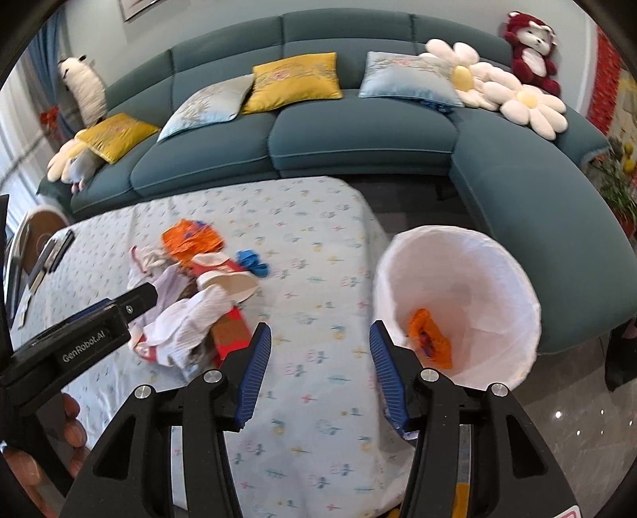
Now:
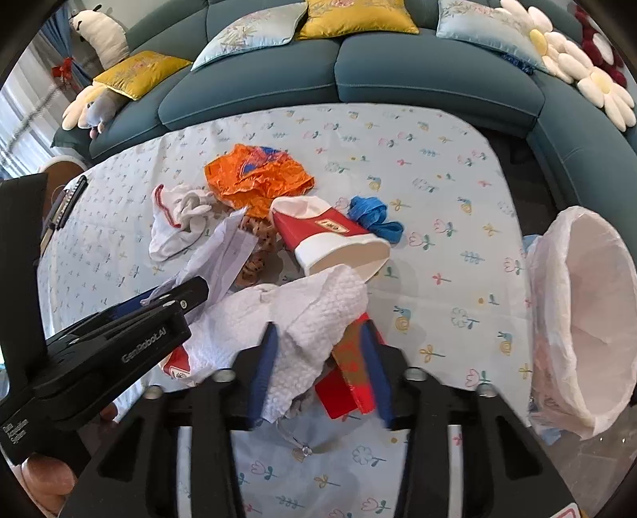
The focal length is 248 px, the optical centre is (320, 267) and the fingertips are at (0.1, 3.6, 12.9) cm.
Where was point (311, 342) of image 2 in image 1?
[197, 319]
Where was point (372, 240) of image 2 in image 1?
[236, 273]
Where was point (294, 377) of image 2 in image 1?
[191, 338]
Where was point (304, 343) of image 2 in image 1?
[194, 319]
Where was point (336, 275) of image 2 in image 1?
[211, 289]
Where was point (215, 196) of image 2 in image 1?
[168, 254]
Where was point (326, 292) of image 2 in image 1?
[206, 297]
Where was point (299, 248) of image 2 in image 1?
[198, 279]
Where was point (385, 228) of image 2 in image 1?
[258, 268]
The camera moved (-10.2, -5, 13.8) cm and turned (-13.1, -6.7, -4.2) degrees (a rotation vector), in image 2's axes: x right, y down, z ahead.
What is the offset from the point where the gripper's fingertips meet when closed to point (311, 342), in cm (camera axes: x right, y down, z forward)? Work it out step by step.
Same point in image 1: (197, 319)
Lens distortion: too large to triangulate
Depth by eye ≈ 12.4 cm
Right of the camera = (x - centre x) * depth / focal length = (311 - 320) * 12.4 / 248 = -0.5 cm
Down from the camera = (y - centre y) * depth / focal length = (342 - 267) * 12.4 / 248 = 3.8 cm
From the fingertips = (right, down, depth) - fingertips = (-0.5, 3.8, 12.4) - (0.1, 3.6, 12.9) = (-0.6, 0.2, -0.5) cm
Between the fingers? yes
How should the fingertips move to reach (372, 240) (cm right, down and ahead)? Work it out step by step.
Same point in image 1: (236, 273)
Lens distortion: too large to triangulate
Depth by eye ≈ 16.4 cm
Right of the camera ≈ 3.6 cm
Down from the camera ≈ -1.8 cm
From the fingertips = (right, down, depth) - fingertips = (3.6, -1.8, 16.4) - (0.1, 3.6, 12.9) = (3.5, -5.4, 3.5) cm
Between the fingers? no
